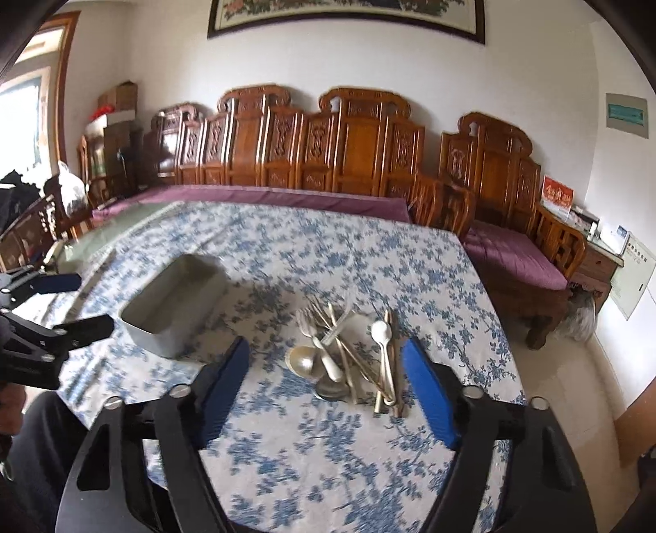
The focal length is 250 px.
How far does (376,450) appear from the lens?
236 millimetres

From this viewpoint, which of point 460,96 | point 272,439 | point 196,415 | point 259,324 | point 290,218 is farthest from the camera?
point 460,96

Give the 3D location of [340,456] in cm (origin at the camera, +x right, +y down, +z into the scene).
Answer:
(1.5, 20.0, 23.0)

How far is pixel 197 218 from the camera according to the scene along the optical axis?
733 millimetres

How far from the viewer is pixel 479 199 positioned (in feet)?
3.960

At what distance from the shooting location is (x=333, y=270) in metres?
0.530

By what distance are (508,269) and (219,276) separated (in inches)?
38.37

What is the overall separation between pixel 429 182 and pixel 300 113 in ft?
2.903

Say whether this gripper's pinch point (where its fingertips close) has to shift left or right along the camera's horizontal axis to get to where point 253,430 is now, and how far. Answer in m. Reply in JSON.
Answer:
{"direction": "left", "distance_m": 0.086}

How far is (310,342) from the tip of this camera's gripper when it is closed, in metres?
0.250

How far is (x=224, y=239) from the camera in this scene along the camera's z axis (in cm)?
61.9

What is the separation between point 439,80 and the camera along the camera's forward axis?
1.008m

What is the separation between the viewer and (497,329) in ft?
1.316

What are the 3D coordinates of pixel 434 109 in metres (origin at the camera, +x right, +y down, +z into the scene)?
(0.616, -0.955, 1.116)

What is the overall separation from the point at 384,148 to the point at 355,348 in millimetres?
1222

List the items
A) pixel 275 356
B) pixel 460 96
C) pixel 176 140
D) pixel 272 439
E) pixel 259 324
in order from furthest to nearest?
pixel 176 140
pixel 460 96
pixel 259 324
pixel 275 356
pixel 272 439

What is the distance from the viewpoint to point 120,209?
1.136m

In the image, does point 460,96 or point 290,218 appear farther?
point 460,96

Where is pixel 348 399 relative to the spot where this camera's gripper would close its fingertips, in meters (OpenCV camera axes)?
(0.026, 0.119, 0.164)

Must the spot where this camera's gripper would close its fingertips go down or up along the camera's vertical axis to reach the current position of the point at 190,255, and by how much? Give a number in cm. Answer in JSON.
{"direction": "up", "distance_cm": 8.0}

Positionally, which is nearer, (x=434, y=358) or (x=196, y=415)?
(x=196, y=415)

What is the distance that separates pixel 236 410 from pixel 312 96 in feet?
5.123

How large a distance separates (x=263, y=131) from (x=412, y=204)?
0.978 meters

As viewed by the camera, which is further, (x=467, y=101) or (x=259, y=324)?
(x=467, y=101)

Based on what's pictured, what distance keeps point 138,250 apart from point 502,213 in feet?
5.612

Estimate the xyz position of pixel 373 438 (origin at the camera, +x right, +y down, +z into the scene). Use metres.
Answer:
(0.055, 0.188, 0.249)

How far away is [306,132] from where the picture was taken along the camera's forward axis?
4.225ft
